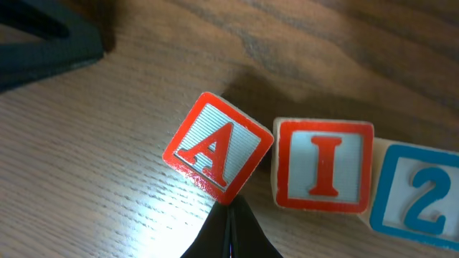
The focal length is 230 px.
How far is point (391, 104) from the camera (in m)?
0.099
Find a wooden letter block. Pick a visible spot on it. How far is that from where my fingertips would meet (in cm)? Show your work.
Where the fingertips would meet: pixel (226, 213), depth ≈ 9.5 cm
Wooden letter block: pixel (413, 212), depth ≈ 7.2 cm
Forward = object depth − fingertip depth = 7.2 − 9.5 = -2.3 cm
Right of the fingertips ≈ 5.9 cm
Down from the fingertips ≈ -0.8 cm
Distance = √(forward² + right² + down²) = √((-2.3)² + 5.9² + (-0.8)²) = 6.4 cm
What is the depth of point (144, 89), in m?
0.114
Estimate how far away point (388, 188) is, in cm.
7.3
